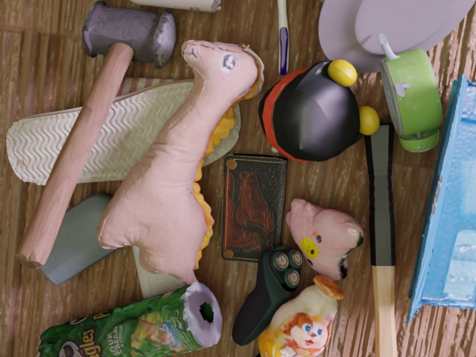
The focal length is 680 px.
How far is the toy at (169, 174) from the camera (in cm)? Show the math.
Opposite edges: (222, 42), (144, 271)
Actual span across the line of sight ≈ 26.1 cm
Span in pixels = sqrt((222 - 144)^2 + (271 - 42)^2) = 242 px
Depth = focal length * actual span / span in pixels = 680 * 26.1 / 242 = 73.3 cm
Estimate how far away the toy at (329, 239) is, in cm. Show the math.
Opposite edges: (288, 212), (360, 245)
Actual span across the line of sight ≈ 8.7 cm
Span in pixels = sqrt((360 - 288)^2 + (245 - 212)^2) = 79 px
Depth = focal length * actual span / span in pixels = 680 * 8.7 / 79 = 74.9 cm
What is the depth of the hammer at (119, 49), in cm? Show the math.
Opposite edges: (114, 6), (40, 266)
Actual span across the line of sight ≈ 27.1 cm
Span in pixels = sqrt((114 - 40)^2 + (266 - 6)^2) = 270 px
Depth = focal length * actual span / span in pixels = 680 * 27.1 / 270 = 68.3 cm
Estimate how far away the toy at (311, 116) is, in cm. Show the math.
Opposite edges: (260, 122), (357, 75)
Actual span across the line of sight ≈ 11.2 cm
Span in pixels = sqrt((357 - 260)^2 + (122 - 75)^2) = 108 px
Depth = focal length * actual span / span in pixels = 680 * 11.2 / 108 = 70.5 cm
